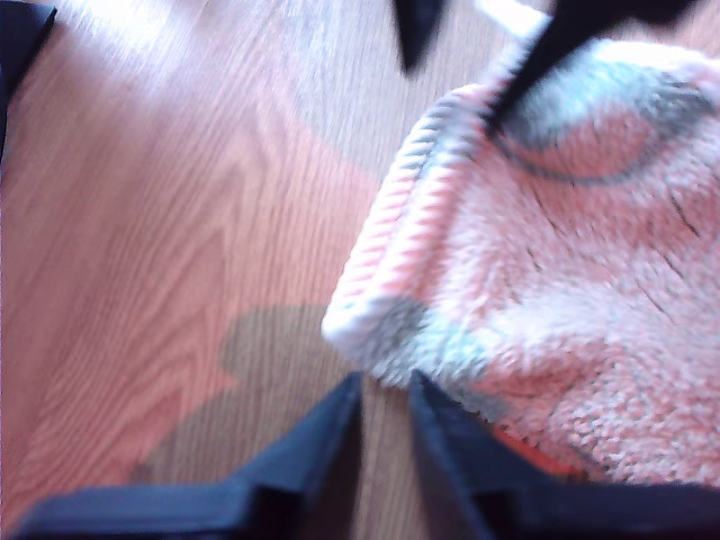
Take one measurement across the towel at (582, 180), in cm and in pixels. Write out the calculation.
Actual size ≈ 15.2 cm
Opposite edges: (512, 434), (621, 41)
Size in the image = √((621 − 512)² + (434 − 41)²) = 408 px
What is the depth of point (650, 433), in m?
0.17
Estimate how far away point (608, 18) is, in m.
0.12
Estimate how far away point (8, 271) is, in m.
0.25
